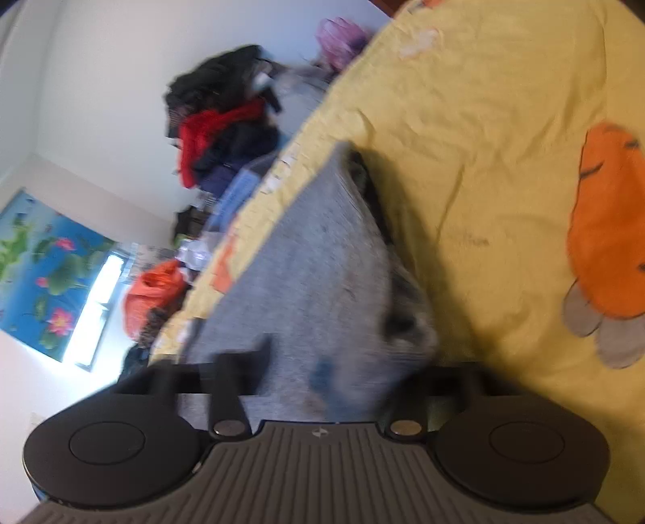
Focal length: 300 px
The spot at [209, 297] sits 475 millimetres from the camera.
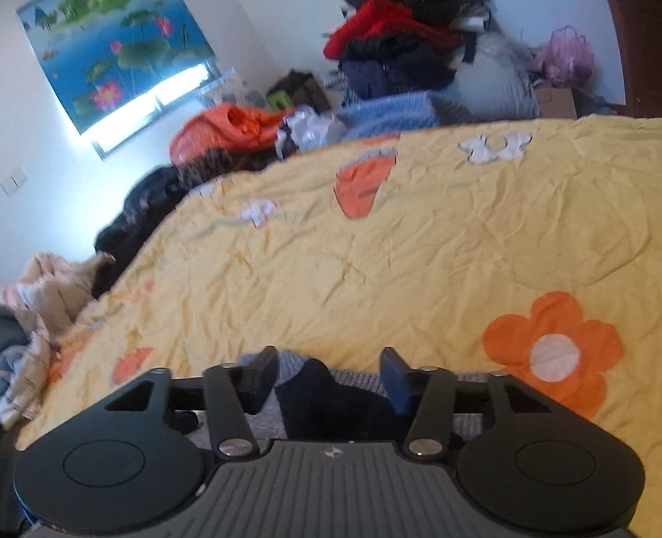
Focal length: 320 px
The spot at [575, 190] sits 234 millimetres from the camera.
